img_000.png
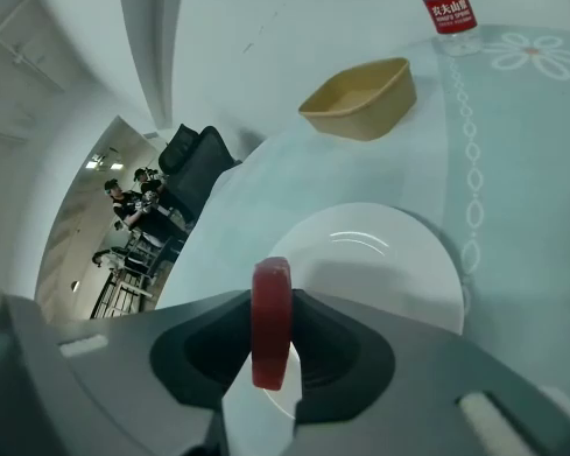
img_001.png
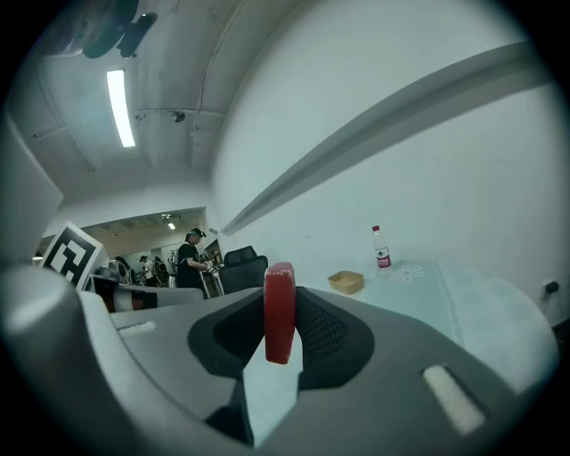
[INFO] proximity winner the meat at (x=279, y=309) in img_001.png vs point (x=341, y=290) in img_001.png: meat at (x=279, y=309) in img_001.png
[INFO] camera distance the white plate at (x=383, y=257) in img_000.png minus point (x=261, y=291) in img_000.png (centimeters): 2.7
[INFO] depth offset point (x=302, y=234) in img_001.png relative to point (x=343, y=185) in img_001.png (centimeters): 34.4
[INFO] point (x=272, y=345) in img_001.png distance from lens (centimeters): 8.2
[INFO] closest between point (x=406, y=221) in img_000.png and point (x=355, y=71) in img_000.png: point (x=406, y=221) in img_000.png
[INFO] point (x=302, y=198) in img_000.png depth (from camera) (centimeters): 20.7
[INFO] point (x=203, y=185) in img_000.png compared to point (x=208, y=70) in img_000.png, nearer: point (x=208, y=70) in img_000.png
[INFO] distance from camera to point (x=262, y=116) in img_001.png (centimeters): 100.4
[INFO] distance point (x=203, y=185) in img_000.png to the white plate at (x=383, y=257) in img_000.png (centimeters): 110.7
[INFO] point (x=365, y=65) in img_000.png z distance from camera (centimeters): 17.5
